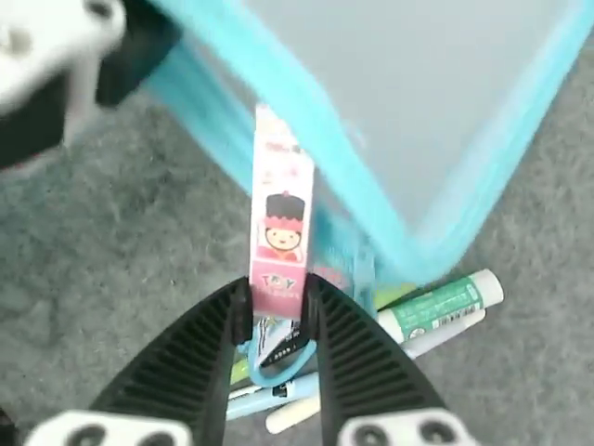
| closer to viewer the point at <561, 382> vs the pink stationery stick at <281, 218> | The pink stationery stick at <281, 218> |
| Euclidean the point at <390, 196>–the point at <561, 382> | 0.161 m |
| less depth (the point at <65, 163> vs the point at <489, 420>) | The point at <65, 163> |
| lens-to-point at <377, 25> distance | 0.216 m |
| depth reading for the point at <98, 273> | 0.226 m |
